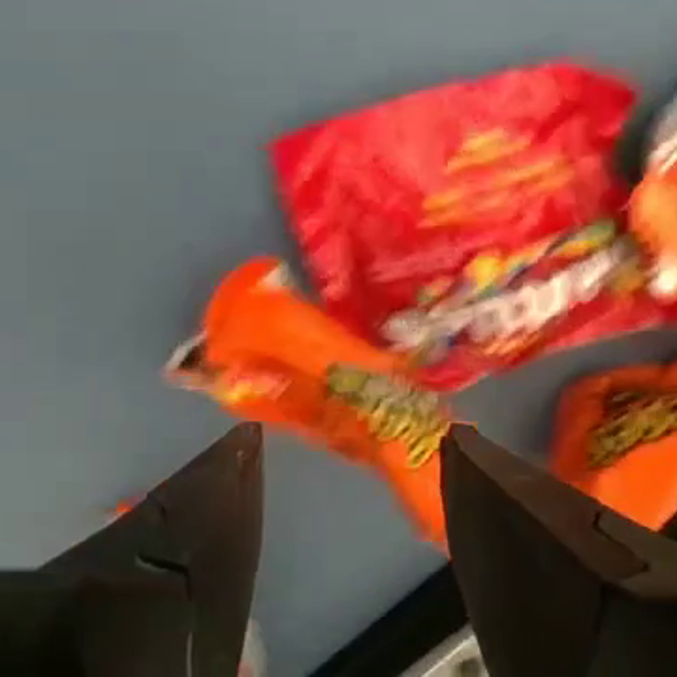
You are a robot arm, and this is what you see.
Width of the packet seen at (x=454, y=194) please.
[A] 6.7 centimetres
[B] 3.2 centimetres
[C] 13.9 centimetres
-> A
Quick one: depth of the orange-red candy seen at (x=666, y=429)?
[A] 13.8 centimetres
[B] 30.3 centimetres
-> A
what is distance of the packet seen at (x=454, y=194) to the camera
[A] 40.5 centimetres
[B] 22.0 centimetres
[C] 11.9 centimetres
-> C
